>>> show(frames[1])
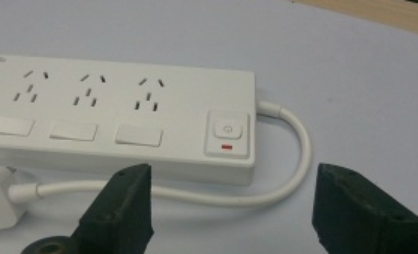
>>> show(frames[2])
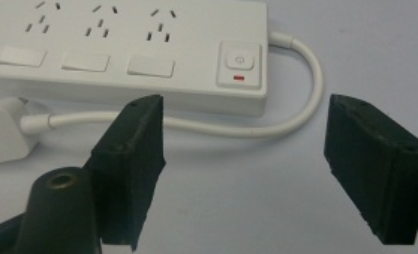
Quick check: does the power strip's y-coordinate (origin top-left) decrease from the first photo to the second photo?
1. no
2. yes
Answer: 2.
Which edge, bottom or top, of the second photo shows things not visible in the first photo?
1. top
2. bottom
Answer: 2.
